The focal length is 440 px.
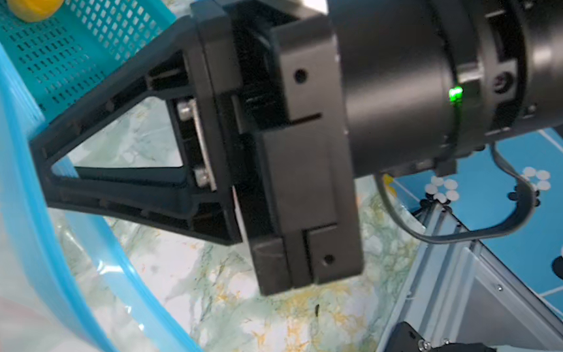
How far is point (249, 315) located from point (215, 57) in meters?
0.404

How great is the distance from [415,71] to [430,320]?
55.5 cm

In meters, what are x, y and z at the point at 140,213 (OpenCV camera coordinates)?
(-0.048, 0.012, 0.142)

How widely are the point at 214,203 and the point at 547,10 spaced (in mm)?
101

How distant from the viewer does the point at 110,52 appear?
20.14 inches

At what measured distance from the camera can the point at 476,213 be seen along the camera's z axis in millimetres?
749

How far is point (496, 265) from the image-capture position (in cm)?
75.0

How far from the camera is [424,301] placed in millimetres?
634

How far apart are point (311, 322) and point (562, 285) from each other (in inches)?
16.80

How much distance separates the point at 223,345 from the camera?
1.479 feet

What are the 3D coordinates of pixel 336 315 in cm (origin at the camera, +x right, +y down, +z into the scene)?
(5.7, 15.2, 54.5)

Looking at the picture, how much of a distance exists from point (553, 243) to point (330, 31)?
2.382ft

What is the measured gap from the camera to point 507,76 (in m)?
0.134

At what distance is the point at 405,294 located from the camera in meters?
0.622

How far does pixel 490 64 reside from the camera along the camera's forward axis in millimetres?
129

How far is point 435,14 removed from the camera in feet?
0.427

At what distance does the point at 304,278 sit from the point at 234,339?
371mm

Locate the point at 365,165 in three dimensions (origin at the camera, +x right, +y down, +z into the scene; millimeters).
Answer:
(22, -3, 134)
